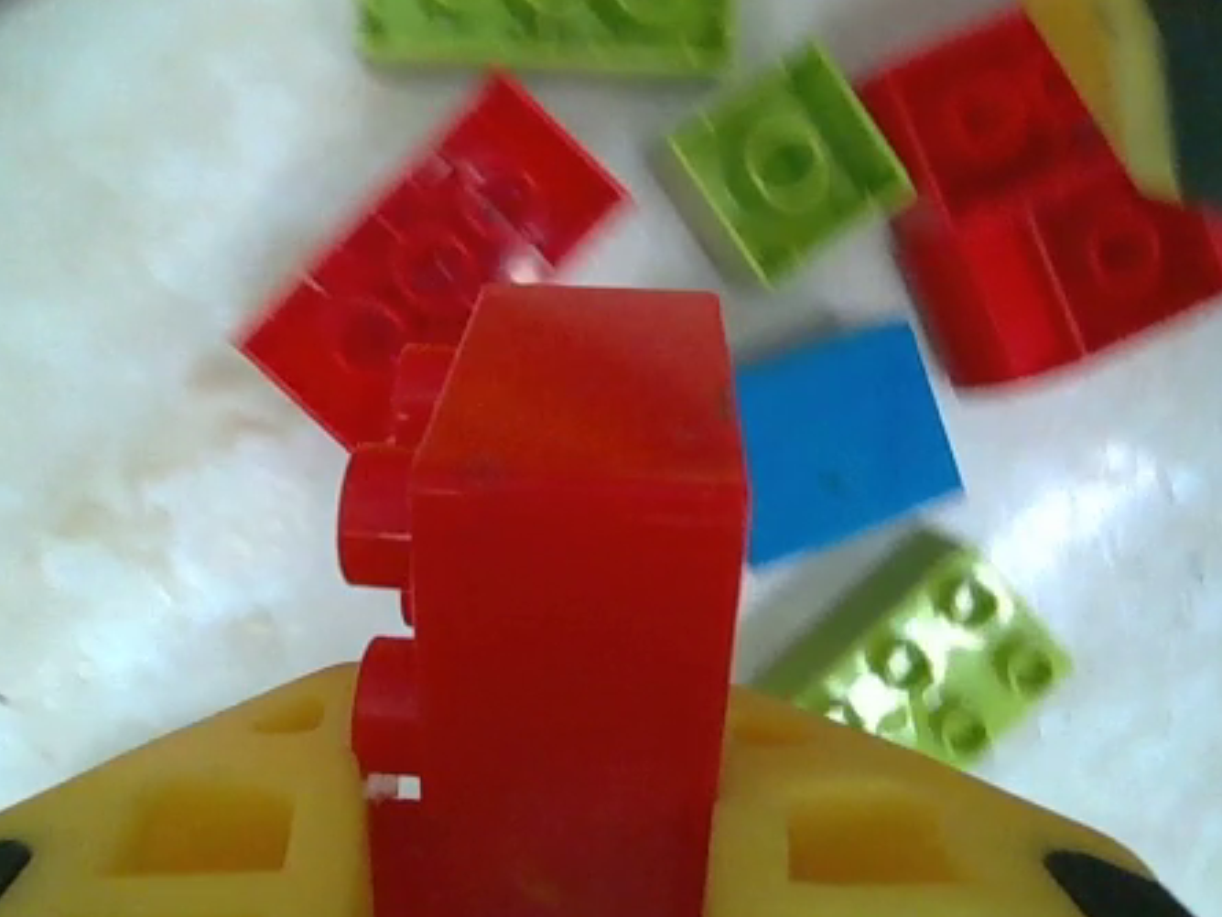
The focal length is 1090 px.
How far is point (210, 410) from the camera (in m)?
0.201
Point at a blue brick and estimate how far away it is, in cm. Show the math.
Position in the image: (838, 415)
Endpoints: (801, 348), (859, 531)
Size in pixels = sqrt((859 - 801)**2 + (531 - 348)**2) = 192 px
Actual size ~ 3.2 cm
Depth = focal length * actual size / size in pixels = 1090 * 3.2 / 192 = 18.2 cm
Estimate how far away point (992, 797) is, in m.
0.067
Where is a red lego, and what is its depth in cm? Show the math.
Position in the image: (492, 207)
Endpoints: (297, 400), (565, 132)
Size in pixels = sqrt((565 - 297)**2 + (400 - 132)**2) = 379 px
Actual size ~ 6.3 cm
Depth = focal length * actual size / size in pixels = 1090 * 6.3 / 379 = 18.1 cm
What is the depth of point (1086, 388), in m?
0.213
